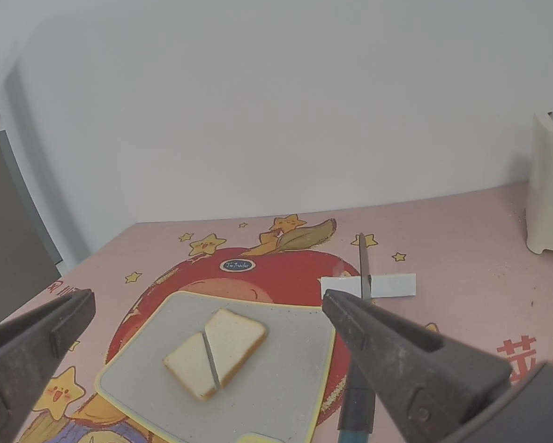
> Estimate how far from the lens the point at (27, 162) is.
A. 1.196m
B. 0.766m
B
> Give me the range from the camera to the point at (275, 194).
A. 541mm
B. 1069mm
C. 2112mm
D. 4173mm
A
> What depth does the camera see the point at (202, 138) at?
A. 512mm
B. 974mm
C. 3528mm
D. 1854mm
A
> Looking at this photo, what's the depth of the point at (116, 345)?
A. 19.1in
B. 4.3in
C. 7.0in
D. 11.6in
D
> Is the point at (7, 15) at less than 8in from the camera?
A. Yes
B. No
B
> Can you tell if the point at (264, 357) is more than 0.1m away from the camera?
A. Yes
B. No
A
